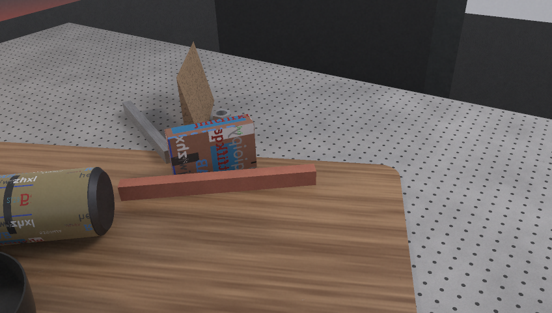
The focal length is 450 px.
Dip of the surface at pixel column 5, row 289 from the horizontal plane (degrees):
0°
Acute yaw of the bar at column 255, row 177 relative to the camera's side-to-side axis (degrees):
5°
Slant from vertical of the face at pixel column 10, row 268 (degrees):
4°
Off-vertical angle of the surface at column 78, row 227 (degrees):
6°
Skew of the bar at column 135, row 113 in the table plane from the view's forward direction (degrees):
32°
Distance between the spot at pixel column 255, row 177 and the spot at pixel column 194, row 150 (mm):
59 mm
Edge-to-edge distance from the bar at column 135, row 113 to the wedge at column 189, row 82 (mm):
22 mm
